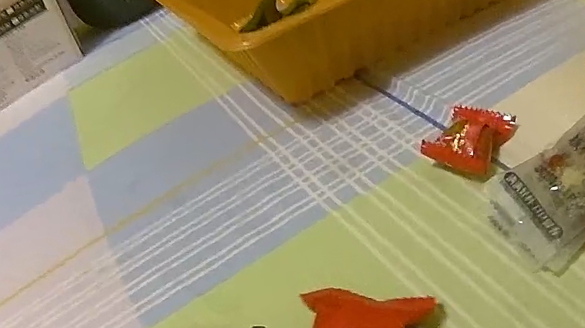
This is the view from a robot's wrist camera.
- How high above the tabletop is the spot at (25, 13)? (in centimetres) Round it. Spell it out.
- Seven centimetres.
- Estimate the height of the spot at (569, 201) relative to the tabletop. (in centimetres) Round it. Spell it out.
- Two centimetres.
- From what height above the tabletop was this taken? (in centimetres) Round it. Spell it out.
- Sixteen centimetres.
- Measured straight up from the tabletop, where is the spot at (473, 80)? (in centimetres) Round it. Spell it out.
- Zero centimetres.
